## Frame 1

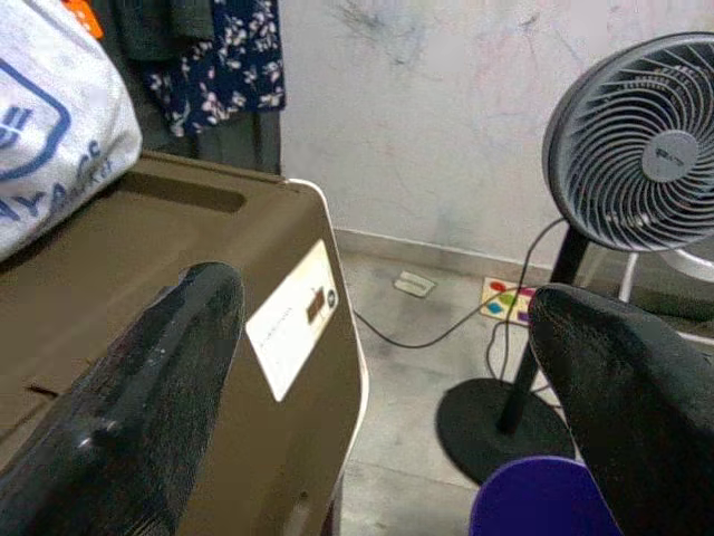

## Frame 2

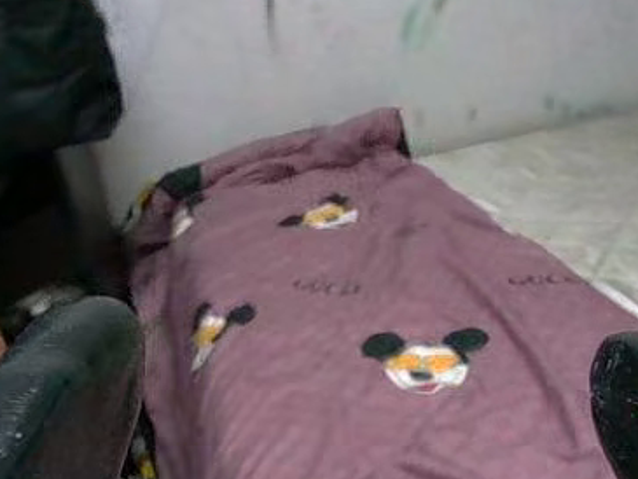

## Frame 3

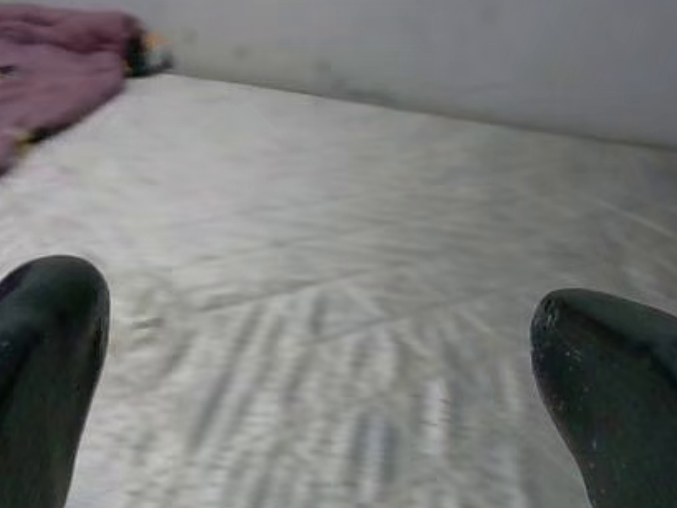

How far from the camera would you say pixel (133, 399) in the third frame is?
58.6 cm

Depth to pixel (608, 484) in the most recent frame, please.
8.6 cm

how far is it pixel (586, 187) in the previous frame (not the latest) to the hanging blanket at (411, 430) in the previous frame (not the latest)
72.4 cm

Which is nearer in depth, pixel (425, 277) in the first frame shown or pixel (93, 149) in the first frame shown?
pixel (93, 149) in the first frame shown

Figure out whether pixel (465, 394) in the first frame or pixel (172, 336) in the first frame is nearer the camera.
pixel (172, 336) in the first frame

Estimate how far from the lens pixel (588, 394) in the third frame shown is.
9.0 cm

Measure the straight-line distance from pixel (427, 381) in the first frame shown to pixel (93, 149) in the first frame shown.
95.6 cm

